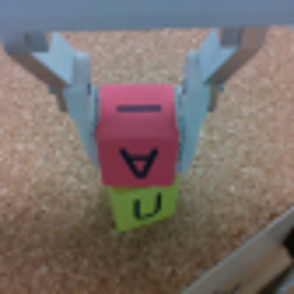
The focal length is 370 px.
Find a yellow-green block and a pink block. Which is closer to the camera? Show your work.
Yellow-green block: pixel (131, 208), depth ≈ 18.8 cm
Pink block: pixel (138, 134), depth ≈ 16.0 cm
Compare the depths: 16.0 < 18.8
Answer: pink block
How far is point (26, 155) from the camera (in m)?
0.24
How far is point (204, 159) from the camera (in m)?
0.24
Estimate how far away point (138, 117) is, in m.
0.17
